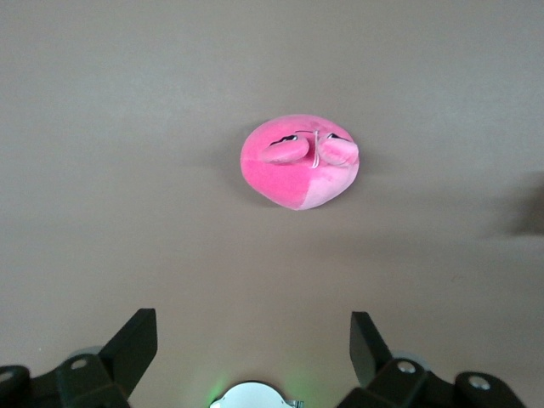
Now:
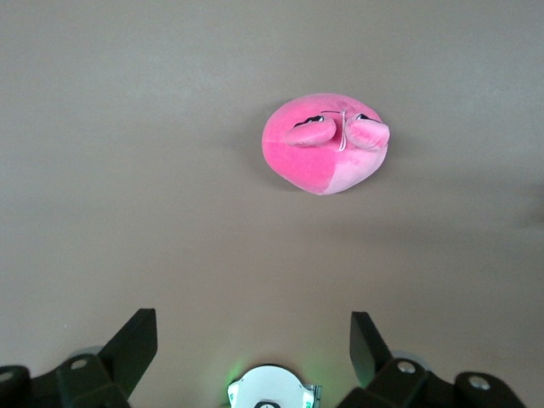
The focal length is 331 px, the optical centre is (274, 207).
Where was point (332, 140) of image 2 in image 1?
[306, 158]
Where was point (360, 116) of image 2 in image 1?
[331, 135]
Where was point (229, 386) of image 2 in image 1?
[211, 405]
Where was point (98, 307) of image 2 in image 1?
[75, 328]
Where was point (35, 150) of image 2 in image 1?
[13, 169]
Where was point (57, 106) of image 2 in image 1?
[38, 126]
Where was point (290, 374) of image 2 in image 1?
[272, 390]
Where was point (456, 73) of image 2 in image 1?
[419, 96]
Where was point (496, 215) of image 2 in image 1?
[463, 227]
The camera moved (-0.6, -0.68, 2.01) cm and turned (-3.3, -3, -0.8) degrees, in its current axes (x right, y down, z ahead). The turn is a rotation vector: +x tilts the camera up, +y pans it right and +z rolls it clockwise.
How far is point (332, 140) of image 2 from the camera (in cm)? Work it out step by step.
Same point in image 1: (306, 158)
Lens distortion: small
Corrected for the turn = (306, 158) rotated by (3.3, 3, 0.8) degrees = (325, 139)
Shift in x = 325 − 332 = -7 px, too small to triangulate
Estimated depth ≈ 41.2 cm
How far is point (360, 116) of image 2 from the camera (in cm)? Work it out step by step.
Same point in image 1: (331, 135)
Lens distortion: small
Corrected for the turn = (331, 135) rotated by (3.3, 3, 0.8) degrees = (351, 115)
Shift in x = 351 − 360 = -9 px, too small to triangulate
Estimated depth ≈ 39.5 cm
